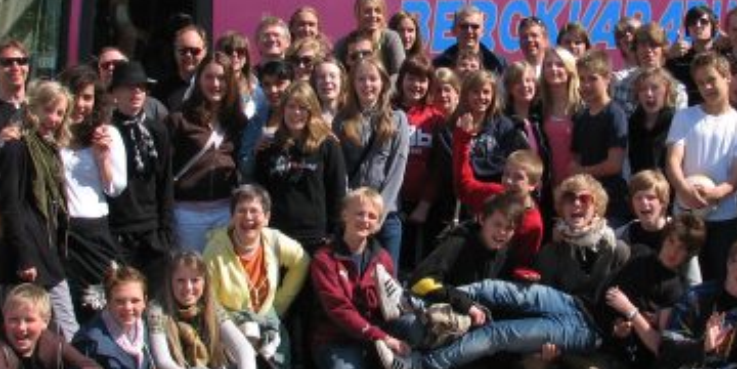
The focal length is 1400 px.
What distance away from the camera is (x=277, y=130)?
728 cm

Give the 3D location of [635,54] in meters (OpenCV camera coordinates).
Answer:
(1.65, -0.80, 8.59)

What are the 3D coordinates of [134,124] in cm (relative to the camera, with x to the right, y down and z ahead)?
(-118, -30, 709)

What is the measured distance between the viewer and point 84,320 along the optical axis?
716 centimetres

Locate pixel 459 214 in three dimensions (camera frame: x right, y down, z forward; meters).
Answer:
(0.52, 0.17, 7.97)

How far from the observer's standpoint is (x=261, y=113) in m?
7.55

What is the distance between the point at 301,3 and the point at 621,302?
12.7 feet

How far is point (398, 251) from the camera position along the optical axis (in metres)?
7.74

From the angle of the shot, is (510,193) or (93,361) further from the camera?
(510,193)

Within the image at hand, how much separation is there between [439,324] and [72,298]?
1.84 meters

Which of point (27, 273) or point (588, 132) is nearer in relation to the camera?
point (27, 273)

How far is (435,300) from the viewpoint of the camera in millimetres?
7101

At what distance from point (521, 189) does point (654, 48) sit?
153 centimetres

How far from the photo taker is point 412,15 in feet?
30.6

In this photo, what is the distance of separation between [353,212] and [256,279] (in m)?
0.57

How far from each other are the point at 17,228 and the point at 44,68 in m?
3.39

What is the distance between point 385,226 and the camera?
25.0 feet

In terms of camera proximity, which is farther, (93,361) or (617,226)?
(617,226)

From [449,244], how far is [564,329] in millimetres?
747

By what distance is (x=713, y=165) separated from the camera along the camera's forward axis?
24.6 feet

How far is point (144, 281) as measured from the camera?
251 inches
